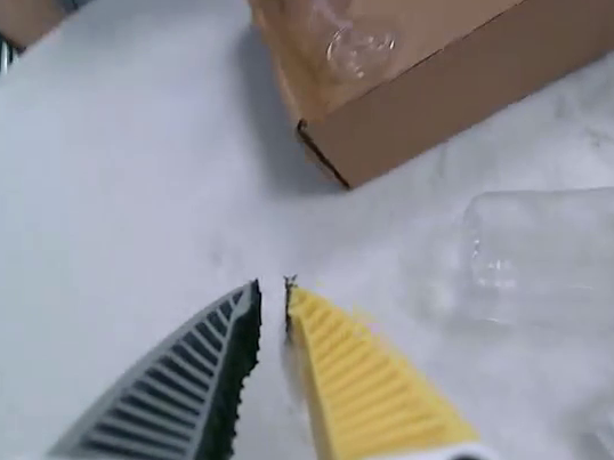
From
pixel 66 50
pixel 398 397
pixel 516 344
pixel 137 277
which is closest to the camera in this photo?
pixel 398 397

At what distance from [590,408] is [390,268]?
83mm

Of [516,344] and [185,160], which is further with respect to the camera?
[185,160]

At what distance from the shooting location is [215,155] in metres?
0.283

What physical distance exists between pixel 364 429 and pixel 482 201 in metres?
0.142

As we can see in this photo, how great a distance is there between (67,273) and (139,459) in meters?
0.254

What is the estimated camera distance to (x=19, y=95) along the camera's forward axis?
422mm

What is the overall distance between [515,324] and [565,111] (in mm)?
89

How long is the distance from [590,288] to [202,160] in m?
0.198

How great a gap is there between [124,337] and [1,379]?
9.7 cm

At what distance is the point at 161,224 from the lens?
0.929ft

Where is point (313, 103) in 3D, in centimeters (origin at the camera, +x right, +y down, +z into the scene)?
(0.3, -6.1, 24.6)

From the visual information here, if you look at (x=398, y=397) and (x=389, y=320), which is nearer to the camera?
(x=398, y=397)

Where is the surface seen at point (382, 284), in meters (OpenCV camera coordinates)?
(0.031, 0.022, 0.212)

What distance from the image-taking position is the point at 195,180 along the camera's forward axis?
283 millimetres

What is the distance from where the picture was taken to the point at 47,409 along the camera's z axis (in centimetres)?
27.4

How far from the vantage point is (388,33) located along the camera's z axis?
27.5 cm

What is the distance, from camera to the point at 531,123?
213 millimetres

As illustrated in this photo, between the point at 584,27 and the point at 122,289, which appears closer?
the point at 584,27

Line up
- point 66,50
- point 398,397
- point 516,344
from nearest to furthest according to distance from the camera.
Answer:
point 398,397 → point 516,344 → point 66,50

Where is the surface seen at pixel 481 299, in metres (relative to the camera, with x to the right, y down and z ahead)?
(0.065, 0.026, 0.194)

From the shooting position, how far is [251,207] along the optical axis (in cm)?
25.6

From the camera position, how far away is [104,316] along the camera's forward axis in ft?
0.912
